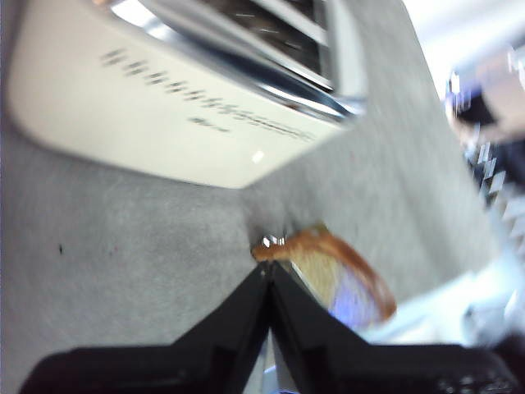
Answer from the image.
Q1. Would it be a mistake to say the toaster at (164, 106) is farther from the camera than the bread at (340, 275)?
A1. Yes

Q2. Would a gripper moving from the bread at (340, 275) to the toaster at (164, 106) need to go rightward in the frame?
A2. No

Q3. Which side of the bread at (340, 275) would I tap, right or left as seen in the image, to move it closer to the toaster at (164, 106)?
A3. Right

